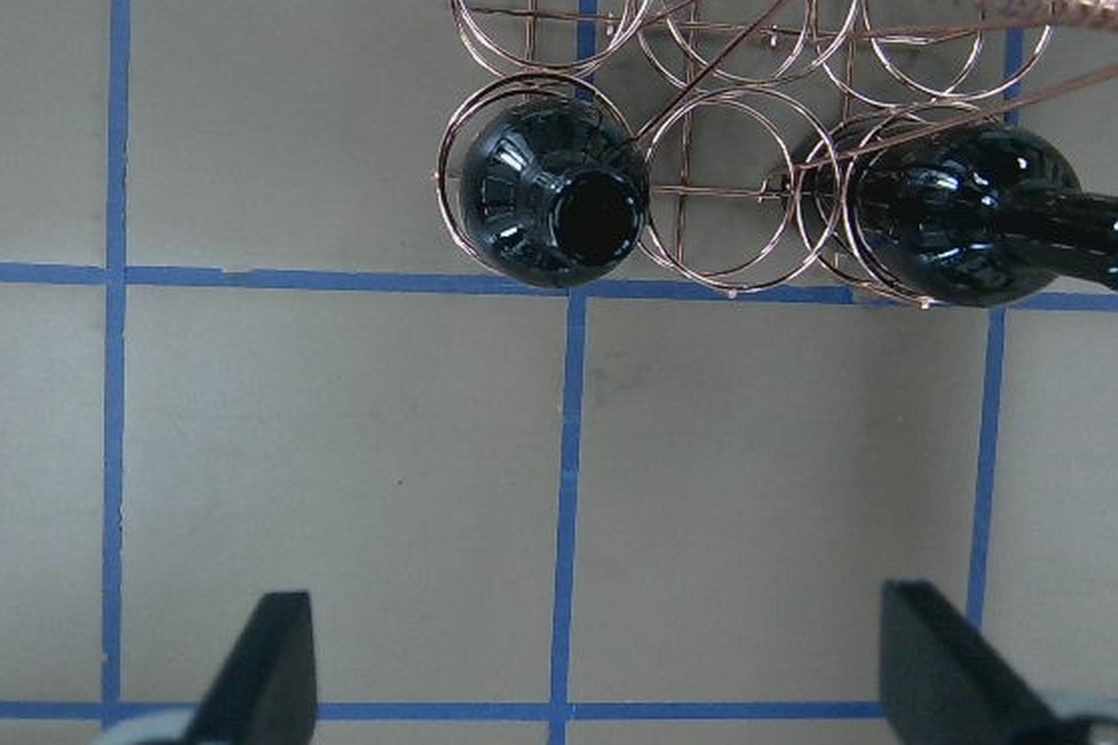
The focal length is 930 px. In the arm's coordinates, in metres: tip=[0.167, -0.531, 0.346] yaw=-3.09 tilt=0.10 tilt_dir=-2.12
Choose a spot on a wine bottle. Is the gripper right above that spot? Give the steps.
Wine bottle: at (527, 159)
Where the gripper would land: (510, 366)
Offset right in the picture: about 0.000 m
Offset up in the picture: about 0.094 m
Picture right, in the arm's axes = (cos(yaw), sin(yaw)) = (cos(-3.09), sin(-3.09)) = (-0.999, -0.052)
Picture up, in the arm's axes = (-sin(yaw), cos(yaw)) = (0.052, -0.999)
Move = offset right * picture right + offset up * picture up = 0.000 * (-0.999, -0.052) + 0.094 * (0.052, -0.999) = (0.005, -0.094) m
New position = tip + move = (0.167, -0.531) + (0.005, -0.094) = (0.172, -0.625) m
Length of the move = sqrt(0.005^2 + (-0.094)^2) = 0.094 m
Lined up (within 0.02 m)? 0.094 >= 0.02, so no
